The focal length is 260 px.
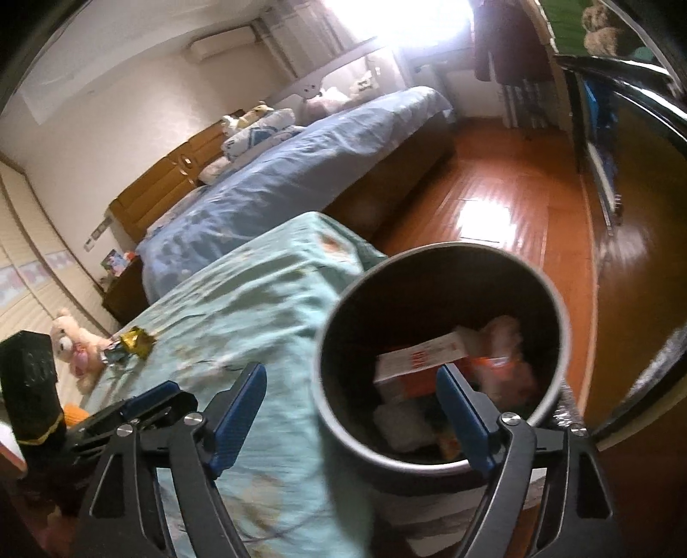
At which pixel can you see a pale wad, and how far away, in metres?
[399, 423], 0.216 metres

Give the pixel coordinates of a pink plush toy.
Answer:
(71,339)

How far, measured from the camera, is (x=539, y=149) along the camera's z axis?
111.6 cm

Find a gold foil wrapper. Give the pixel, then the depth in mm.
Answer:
[136, 341], 315 mm

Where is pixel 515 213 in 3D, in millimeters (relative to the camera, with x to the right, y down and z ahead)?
(659, -322, 863)

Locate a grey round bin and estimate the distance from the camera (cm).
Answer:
(554, 309), 14.0 cm

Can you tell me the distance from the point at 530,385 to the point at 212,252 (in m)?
0.651

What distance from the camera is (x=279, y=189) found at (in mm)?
674

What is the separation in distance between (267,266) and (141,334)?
25.3 centimetres

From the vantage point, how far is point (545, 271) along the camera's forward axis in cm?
64.4

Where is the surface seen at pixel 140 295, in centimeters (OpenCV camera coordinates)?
(-171.6, 0.3, 169.4)

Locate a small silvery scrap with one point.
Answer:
(113, 354)

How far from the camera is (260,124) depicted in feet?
4.726

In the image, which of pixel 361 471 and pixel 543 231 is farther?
pixel 543 231

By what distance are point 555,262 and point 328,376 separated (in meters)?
0.819

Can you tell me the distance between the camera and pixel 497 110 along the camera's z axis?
1.577 meters

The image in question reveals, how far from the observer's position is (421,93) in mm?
1094

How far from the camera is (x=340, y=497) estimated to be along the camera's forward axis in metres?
0.132

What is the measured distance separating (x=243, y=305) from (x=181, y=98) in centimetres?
288.5

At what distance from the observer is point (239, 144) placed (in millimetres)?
1439

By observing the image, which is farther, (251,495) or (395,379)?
(395,379)

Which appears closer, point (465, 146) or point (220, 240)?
point (220, 240)
